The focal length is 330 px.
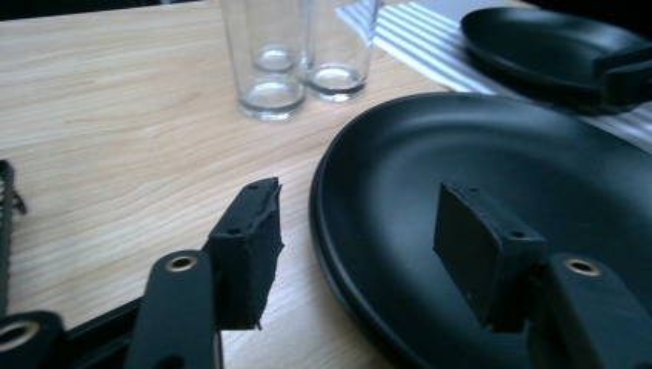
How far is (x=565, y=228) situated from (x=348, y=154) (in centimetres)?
12.8

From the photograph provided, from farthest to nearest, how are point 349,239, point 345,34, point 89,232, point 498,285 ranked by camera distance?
point 345,34 > point 89,232 > point 349,239 > point 498,285

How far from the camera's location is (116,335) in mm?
62

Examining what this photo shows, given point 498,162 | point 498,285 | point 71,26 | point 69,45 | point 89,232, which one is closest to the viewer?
point 498,285

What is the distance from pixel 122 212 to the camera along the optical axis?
195 mm

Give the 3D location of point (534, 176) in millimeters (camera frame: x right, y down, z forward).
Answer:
(133, -6, 212)

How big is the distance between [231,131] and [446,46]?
28.5 centimetres

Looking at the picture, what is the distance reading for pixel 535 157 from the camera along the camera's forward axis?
0.223 meters

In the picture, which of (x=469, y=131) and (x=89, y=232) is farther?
(x=469, y=131)

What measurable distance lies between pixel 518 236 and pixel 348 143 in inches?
5.35

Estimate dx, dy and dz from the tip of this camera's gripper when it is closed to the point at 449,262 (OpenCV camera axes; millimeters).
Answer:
(25, 14, -21)

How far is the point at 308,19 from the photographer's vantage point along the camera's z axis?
0.233 metres

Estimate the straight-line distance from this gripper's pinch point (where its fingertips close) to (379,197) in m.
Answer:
0.080

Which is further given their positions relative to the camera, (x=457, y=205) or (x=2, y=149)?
(x=2, y=149)

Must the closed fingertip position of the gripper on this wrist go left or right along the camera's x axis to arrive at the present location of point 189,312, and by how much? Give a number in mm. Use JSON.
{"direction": "left", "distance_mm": 32}

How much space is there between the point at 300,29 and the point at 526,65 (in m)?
0.268

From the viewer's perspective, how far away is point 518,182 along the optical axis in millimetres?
209

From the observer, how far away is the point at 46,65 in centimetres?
30.6

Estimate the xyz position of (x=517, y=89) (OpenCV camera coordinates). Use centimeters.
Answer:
(18.8, -9.5, 32.8)

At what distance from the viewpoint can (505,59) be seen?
365 mm

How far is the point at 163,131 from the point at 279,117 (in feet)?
0.286

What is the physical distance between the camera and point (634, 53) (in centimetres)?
23.7

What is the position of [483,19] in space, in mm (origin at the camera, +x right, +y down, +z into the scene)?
(191, -204, 406)

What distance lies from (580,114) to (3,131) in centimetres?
47.0

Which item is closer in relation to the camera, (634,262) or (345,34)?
(634,262)

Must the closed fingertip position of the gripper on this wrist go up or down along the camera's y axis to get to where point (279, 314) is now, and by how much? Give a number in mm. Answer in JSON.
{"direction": "down", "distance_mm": 54}

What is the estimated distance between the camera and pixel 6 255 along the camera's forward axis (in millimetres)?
135
